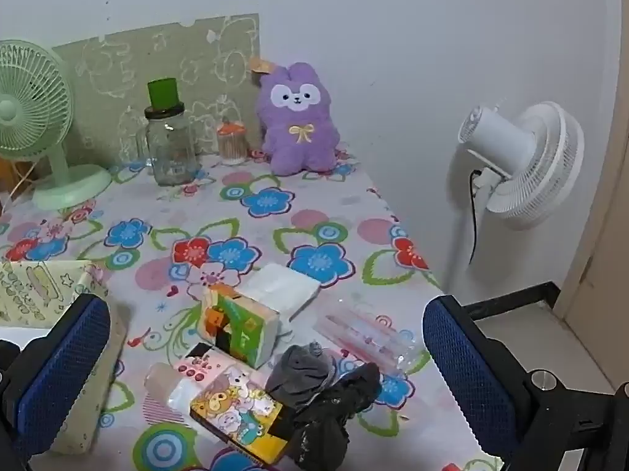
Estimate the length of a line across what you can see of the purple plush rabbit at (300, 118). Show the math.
Physical size ≈ 12.3 cm
Endpoints: (263, 124), (329, 114)
Size in pixels = √((329 − 263)² + (124 − 114)²) = 67 px
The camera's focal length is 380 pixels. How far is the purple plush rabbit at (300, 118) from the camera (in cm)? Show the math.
Depth = focal length × physical size / size in pixels = 380 × 12.3 / 67 = 69.8 cm
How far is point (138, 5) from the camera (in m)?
0.661
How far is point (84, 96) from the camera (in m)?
0.733
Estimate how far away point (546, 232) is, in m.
0.998
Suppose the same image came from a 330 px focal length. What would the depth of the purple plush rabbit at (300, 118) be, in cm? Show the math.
Depth = focal length × physical size / size in pixels = 330 × 12.3 / 67 = 60.6 cm
